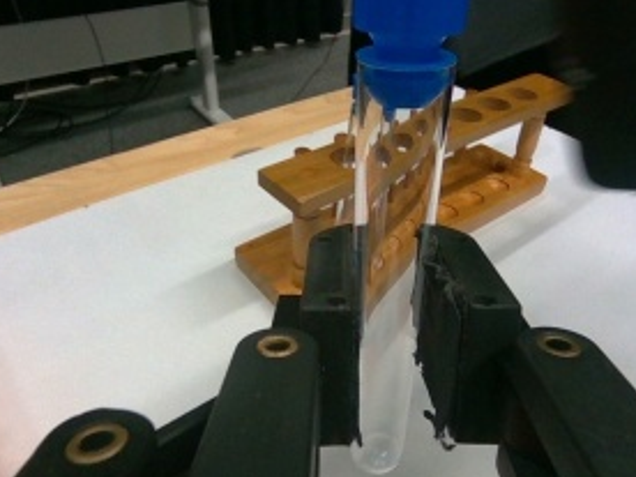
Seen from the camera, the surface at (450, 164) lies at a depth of 39.2 cm.
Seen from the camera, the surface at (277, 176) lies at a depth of 24.3 cm.
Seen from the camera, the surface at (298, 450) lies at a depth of 5.1 cm.
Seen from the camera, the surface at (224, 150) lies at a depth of 47.4 cm.
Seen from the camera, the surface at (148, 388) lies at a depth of 24.8 cm.
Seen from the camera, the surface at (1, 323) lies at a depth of 27.9 cm.
